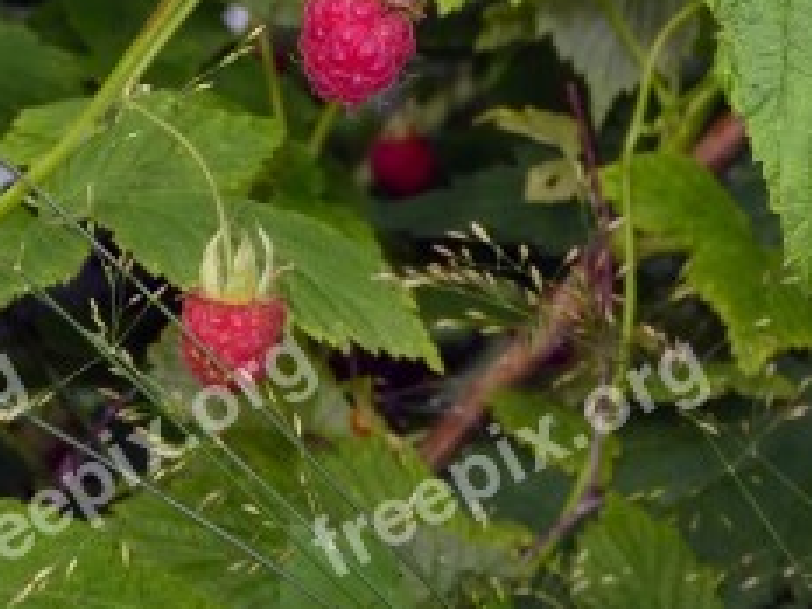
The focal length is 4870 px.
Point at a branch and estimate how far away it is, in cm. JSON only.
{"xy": [551, 320], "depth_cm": 84.8}
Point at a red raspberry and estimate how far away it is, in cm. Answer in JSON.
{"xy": [232, 313], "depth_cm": 75.9}
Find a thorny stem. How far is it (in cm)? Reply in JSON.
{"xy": [131, 68], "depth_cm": 74.8}
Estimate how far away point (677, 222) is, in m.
0.866
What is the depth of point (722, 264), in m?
0.864
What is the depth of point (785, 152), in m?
0.698
